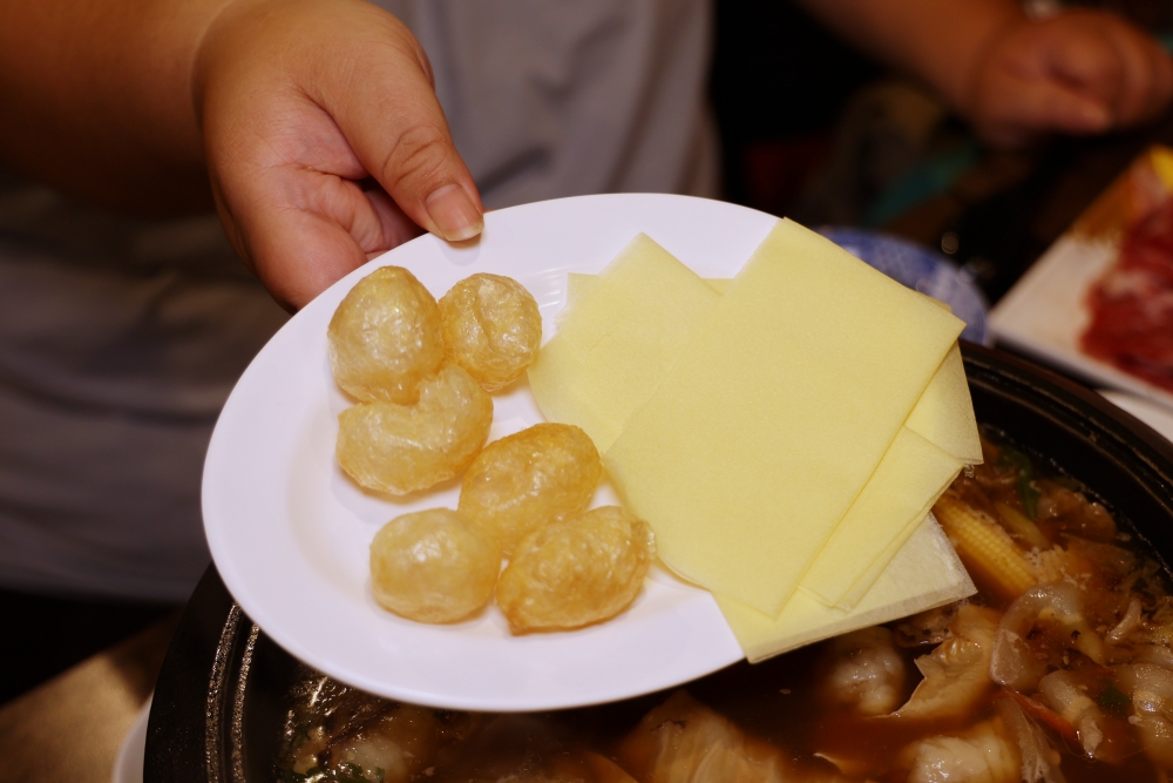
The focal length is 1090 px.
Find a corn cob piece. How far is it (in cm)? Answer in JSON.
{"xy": [984, 548], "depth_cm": 43.0}
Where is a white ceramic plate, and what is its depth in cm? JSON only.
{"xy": [334, 524], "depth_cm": 38.3}
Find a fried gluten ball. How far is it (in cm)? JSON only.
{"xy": [576, 571], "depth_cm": 34.5}
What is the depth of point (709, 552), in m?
0.365
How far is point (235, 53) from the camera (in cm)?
48.4
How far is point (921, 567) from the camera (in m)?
0.363
